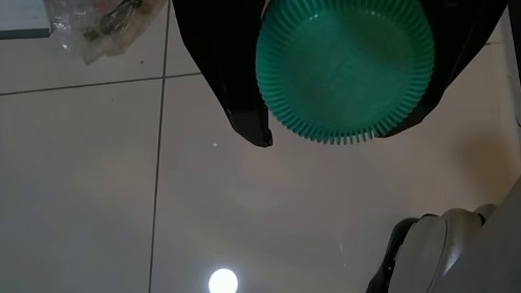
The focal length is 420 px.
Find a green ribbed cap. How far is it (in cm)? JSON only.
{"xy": [345, 45], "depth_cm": 6.7}
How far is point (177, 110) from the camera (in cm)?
65.9
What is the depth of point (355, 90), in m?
0.072
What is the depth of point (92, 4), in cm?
61.9
